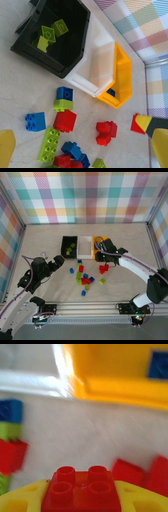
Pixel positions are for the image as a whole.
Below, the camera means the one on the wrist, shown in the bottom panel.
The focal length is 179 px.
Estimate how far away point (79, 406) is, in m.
0.225
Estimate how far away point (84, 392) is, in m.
0.182
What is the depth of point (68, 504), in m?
0.066
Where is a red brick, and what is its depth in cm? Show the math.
Position in the image: (81, 492)
Edges: (44, 498), (118, 498)
Apparent size = 118 - 44 = 74 px
True size: about 2.9 cm
Distance = focal length * true size / apparent size = 179 * 2.9 / 74 = 7.0 cm
